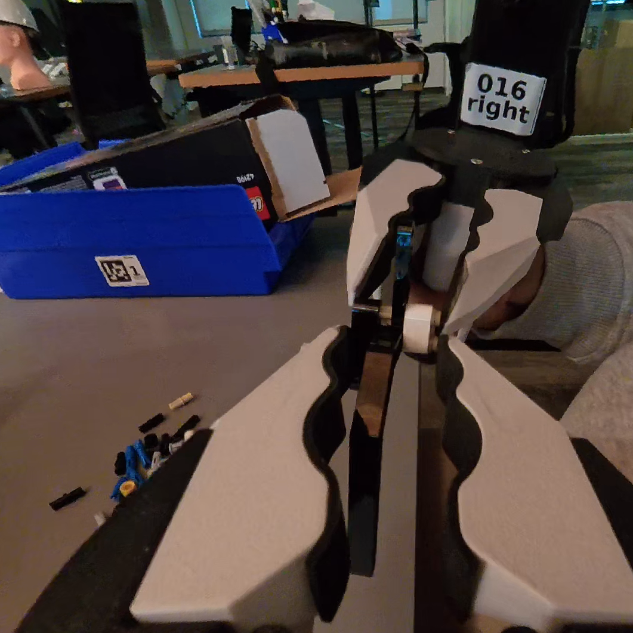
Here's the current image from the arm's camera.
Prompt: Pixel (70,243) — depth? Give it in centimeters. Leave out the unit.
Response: 48.5

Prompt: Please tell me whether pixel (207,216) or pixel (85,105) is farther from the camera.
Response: pixel (85,105)

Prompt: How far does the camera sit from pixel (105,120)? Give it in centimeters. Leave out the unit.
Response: 247.5

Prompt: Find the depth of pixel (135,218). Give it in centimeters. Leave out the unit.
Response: 45.3

